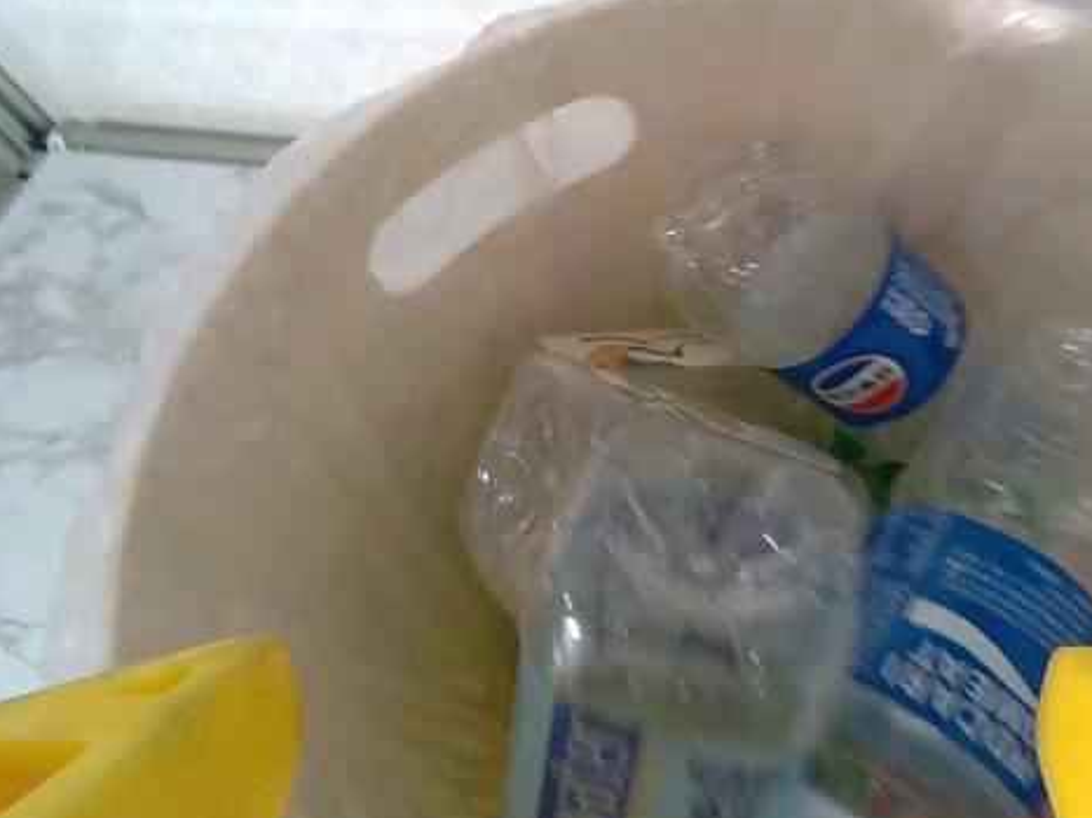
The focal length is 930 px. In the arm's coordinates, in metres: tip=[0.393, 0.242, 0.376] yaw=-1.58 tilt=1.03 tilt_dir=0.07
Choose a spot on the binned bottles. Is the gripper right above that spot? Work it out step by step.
Binned bottles: at (851, 315)
Spot straight below the gripper: (731, 797)
Gap right in the image ~ 0.034 m
Gap up in the image ~ 0.127 m
Image right, in the arm's axes = (cos(yaw), sin(yaw)) = (cos(-1.58), sin(-1.58)) = (-0.009, -1.000)
Image up, in the arm's axes = (-sin(yaw), cos(yaw)) = (1.000, -0.009)
Move = gap right * image right + gap up * image up = 0.034 * (-0.009, -1.000) + 0.127 * (1.000, -0.009) = (0.127, -0.035) m
Goal = tip + move = (0.393, 0.242) + (0.127, -0.035) = (0.520, 0.207) m
Distance to move = sqrt(0.127**2 + (-0.035)**2) = 0.132 m
Lined up (within 0.02 m)? 0.132 >= 0.02, so no
